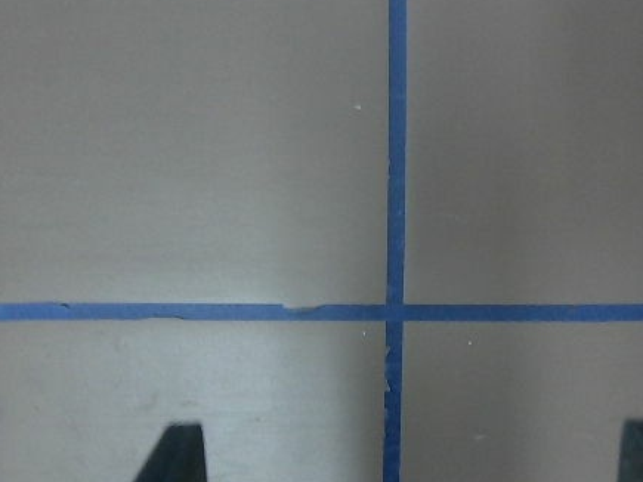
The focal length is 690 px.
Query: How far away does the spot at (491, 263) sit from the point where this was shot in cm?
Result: 38.8 centimeters
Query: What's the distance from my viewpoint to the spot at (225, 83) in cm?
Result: 39.2 centimeters
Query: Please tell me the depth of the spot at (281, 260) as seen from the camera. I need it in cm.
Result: 39.6 centimeters
